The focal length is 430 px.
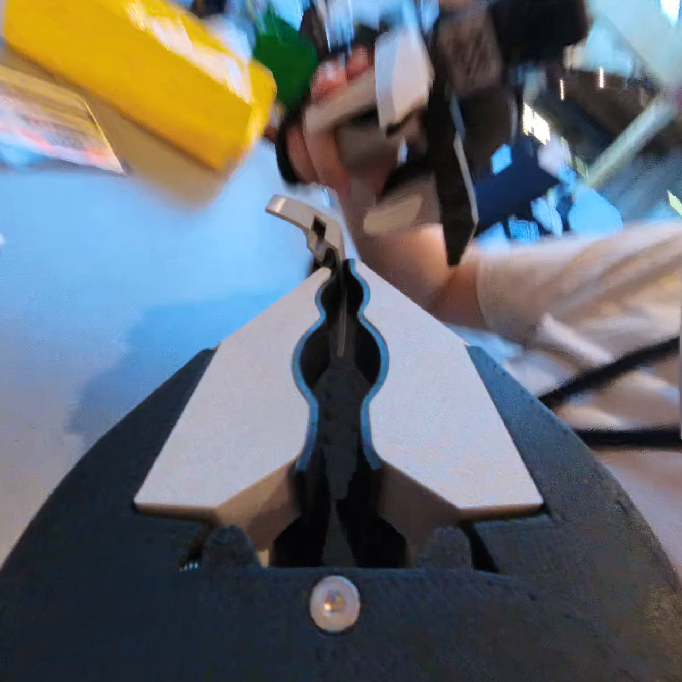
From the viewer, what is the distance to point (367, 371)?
0.361ft

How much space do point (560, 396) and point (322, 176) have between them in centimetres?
26.3

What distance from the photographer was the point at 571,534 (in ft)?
0.21

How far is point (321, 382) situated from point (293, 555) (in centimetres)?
13.6

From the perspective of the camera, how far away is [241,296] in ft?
1.33

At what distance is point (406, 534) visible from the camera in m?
0.08

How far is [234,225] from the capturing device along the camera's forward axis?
48.5cm

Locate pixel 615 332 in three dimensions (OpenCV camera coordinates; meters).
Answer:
(0.237, -0.008, 0.365)

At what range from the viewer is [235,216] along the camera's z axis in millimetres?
499

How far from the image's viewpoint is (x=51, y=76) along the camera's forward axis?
1.540 ft

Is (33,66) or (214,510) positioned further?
(33,66)

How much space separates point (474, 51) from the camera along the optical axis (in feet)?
0.81

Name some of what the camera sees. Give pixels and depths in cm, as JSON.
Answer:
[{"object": "yellow box", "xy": [124, 43], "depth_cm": 45.6}, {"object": "grey table", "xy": [101, 292], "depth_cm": 31.1}]

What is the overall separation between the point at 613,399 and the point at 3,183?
1.661 ft

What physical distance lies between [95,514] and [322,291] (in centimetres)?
7.0

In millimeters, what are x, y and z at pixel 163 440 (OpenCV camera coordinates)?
(-31, 17, 77)

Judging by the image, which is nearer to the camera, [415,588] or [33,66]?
[415,588]

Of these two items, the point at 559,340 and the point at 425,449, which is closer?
the point at 425,449
